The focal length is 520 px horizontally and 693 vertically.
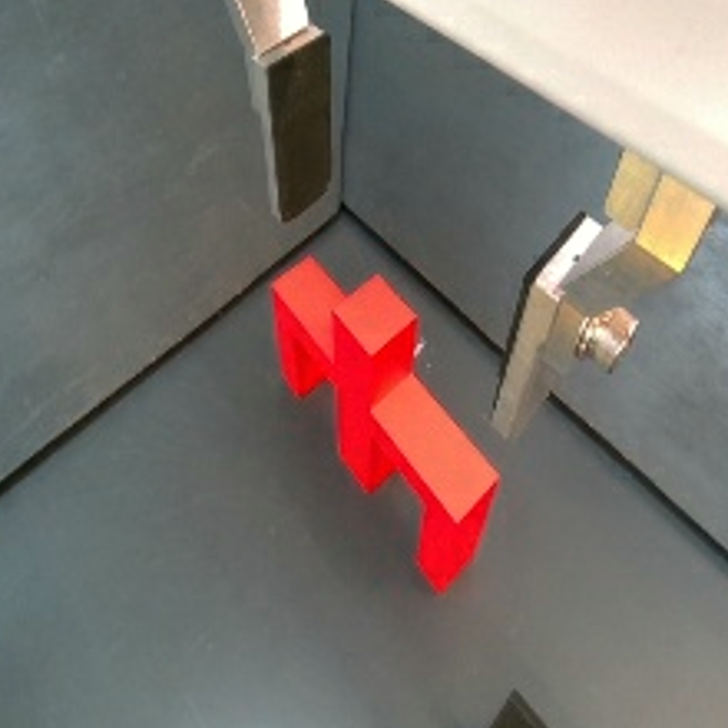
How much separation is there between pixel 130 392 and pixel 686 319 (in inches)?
14.34

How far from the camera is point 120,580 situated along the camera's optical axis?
294mm

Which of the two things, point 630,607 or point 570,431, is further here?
point 570,431

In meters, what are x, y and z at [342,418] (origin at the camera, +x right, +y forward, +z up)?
(-0.013, 0.307, -0.024)

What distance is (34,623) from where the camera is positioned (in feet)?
0.925

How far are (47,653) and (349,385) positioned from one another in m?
0.197

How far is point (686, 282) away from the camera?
314mm

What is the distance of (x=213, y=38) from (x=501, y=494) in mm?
316

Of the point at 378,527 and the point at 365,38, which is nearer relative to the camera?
the point at 378,527

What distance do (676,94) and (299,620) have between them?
26.8 cm

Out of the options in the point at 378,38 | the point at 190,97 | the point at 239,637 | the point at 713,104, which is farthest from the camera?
the point at 378,38

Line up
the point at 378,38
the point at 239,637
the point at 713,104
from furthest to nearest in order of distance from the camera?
the point at 378,38 > the point at 239,637 > the point at 713,104

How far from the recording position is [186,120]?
37.4cm

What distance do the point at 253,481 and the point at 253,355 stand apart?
79mm

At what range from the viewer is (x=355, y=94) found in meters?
0.438

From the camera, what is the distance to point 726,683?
0.885ft

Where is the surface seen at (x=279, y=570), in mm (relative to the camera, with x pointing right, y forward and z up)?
(-49, 299, -91)

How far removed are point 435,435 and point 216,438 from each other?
0.156m

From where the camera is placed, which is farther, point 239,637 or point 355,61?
point 355,61

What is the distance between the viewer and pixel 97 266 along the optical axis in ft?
1.126

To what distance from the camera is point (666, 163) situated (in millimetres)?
67

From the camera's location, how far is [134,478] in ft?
1.074

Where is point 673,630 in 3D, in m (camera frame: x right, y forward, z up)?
(0.173, 0.283, -0.112)
